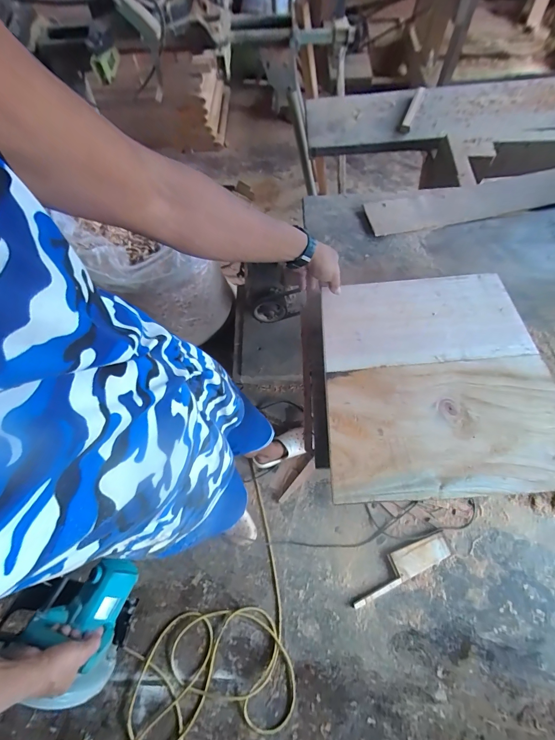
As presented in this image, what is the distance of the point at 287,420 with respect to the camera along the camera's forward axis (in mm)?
1424

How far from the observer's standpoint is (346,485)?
518 millimetres

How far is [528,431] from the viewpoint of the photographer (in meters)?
0.539

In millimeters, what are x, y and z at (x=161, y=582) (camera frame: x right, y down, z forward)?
(-443, 813, 1171)

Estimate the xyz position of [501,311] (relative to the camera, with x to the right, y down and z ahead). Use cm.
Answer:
(46.4, -11.9, 63.9)

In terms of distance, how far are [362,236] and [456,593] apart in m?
1.288

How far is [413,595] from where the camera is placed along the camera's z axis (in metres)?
1.114

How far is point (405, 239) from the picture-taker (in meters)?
0.756

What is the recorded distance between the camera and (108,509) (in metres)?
0.270

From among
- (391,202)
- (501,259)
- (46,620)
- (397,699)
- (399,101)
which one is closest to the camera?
(46,620)

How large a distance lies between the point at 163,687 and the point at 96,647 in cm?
80.5

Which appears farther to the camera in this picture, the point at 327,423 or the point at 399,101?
the point at 399,101

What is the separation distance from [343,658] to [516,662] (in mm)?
596

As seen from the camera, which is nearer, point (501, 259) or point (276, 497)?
point (501, 259)

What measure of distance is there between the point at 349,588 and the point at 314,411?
923 millimetres

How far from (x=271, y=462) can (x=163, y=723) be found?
0.905 metres

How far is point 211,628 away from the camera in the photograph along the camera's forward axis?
43.56 inches

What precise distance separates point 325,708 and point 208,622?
473 mm

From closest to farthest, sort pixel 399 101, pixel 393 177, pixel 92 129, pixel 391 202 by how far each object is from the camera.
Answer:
pixel 92 129, pixel 391 202, pixel 399 101, pixel 393 177

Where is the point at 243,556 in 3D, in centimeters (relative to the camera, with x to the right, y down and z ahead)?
(-13.1, 73.0, 119.5)

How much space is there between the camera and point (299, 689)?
3.336 feet

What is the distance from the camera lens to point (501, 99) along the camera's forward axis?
113.4cm
